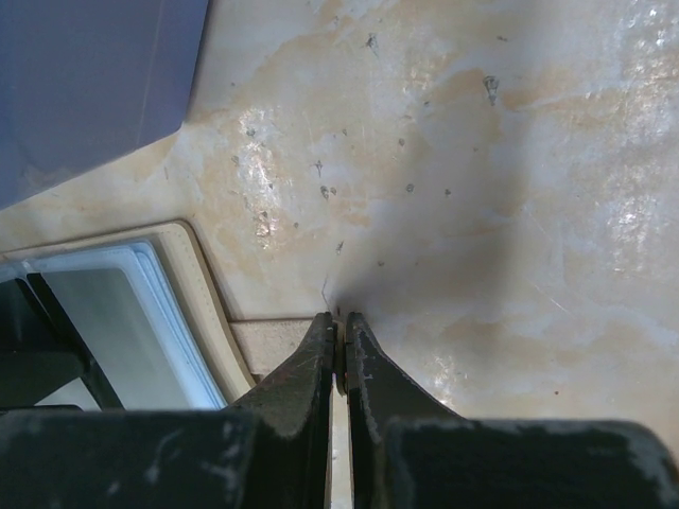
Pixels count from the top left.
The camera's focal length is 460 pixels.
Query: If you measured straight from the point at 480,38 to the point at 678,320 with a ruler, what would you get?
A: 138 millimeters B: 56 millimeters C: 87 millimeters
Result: C
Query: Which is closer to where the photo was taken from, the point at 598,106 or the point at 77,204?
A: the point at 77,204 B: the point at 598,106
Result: B
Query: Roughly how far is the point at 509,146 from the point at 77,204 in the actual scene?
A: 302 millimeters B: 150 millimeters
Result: B
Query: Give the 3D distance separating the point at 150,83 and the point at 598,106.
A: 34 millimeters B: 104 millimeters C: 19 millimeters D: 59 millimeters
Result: B
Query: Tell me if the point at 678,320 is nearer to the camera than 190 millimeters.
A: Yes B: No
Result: A
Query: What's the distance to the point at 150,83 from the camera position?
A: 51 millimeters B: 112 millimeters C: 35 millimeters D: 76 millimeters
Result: B
